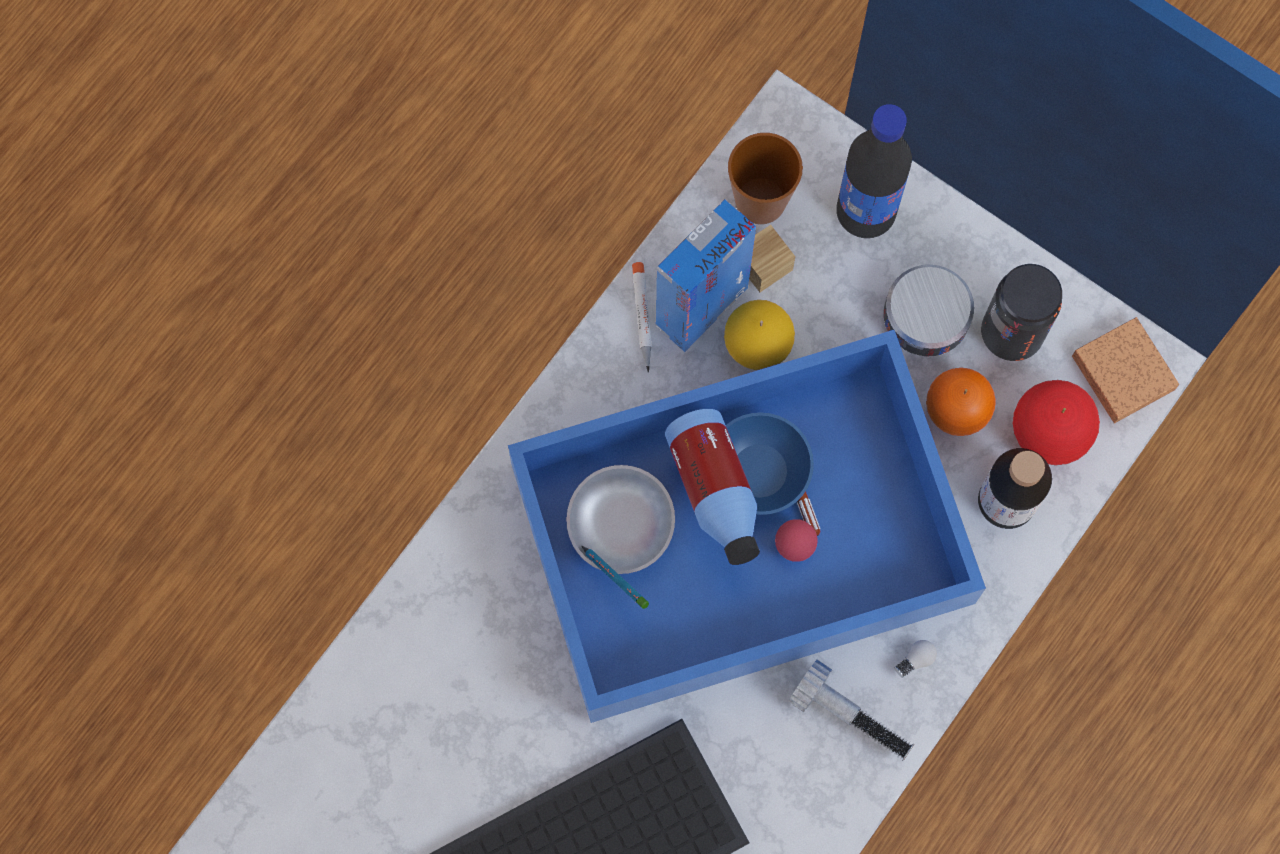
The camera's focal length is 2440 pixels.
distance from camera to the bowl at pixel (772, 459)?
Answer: 2.33 meters from the camera.
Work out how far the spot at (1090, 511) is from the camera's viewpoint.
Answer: Looks like 2.33 meters.
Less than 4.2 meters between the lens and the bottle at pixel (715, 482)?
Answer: yep
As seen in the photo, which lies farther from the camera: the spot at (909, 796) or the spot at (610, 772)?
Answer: I'd go with the spot at (909, 796).
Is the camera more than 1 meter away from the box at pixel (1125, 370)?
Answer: yep
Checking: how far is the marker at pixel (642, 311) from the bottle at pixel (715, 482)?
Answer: It's about 0.23 meters.
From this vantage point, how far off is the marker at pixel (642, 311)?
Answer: The depth is 2.37 meters.
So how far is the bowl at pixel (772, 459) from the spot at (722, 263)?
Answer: About 0.22 meters apart.
